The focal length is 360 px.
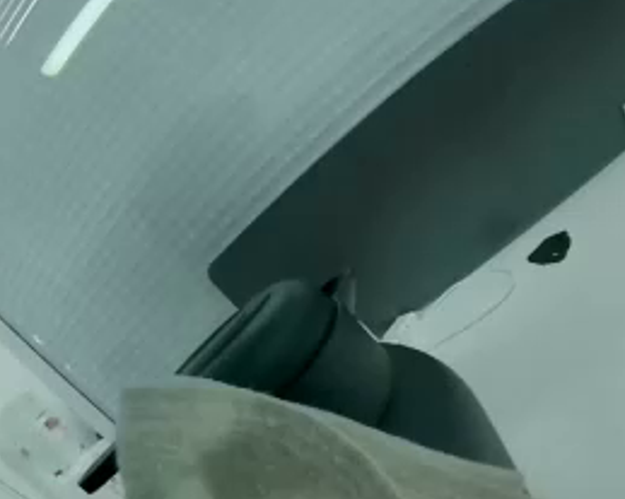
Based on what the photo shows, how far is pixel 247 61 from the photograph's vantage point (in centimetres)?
54.4

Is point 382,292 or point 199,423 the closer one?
point 199,423

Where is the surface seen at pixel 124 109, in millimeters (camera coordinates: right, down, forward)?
(-267, -230, 529)

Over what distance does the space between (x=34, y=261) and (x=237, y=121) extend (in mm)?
415

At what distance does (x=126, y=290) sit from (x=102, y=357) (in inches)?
5.80

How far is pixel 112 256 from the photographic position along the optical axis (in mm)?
554

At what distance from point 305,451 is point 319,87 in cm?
55.7

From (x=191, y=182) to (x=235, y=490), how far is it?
532mm

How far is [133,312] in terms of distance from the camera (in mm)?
568

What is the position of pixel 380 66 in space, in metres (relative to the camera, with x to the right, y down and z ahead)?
(0.103, -0.267, 0.562)

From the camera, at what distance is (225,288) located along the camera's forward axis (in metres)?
0.537

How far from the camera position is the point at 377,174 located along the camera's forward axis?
53.9 cm

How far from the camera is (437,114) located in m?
0.533

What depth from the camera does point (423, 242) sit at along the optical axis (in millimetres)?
558

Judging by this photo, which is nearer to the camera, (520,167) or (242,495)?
(242,495)

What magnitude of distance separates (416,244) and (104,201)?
1.560ft

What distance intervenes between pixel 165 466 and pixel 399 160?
0.520m

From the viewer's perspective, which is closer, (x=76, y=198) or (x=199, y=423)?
(x=199, y=423)

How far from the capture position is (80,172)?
0.532m

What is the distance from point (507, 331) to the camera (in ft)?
1.168

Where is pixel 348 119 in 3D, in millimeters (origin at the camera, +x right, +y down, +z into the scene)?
(54, -186, 560)
